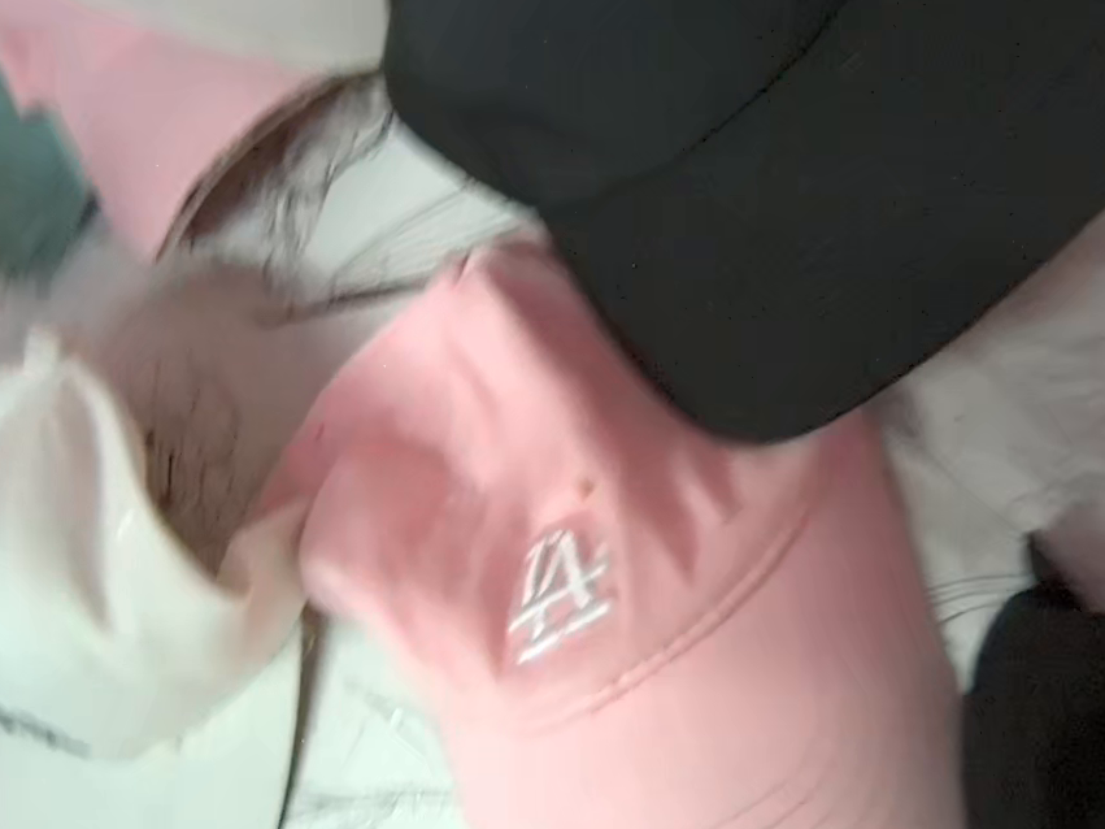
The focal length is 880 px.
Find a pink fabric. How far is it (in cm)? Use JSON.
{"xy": [160, 107], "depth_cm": 34.0}
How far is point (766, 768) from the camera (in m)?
0.191
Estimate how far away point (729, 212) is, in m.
0.239
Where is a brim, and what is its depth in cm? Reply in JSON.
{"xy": [1017, 59], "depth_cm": 19.5}
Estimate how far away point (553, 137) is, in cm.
24.8
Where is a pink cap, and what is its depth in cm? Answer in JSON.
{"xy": [645, 600], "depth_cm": 20.2}
